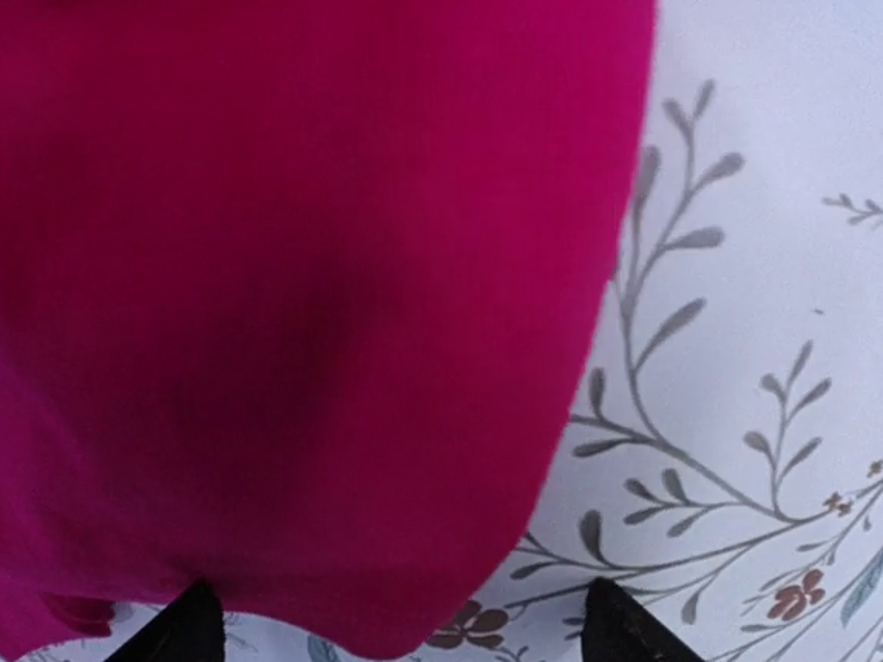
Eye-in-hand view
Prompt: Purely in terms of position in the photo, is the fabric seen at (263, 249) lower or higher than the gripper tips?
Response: In the photo, the fabric seen at (263, 249) appears higher than the gripper tips.

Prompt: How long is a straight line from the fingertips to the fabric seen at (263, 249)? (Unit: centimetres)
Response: It measures 7.2 cm.

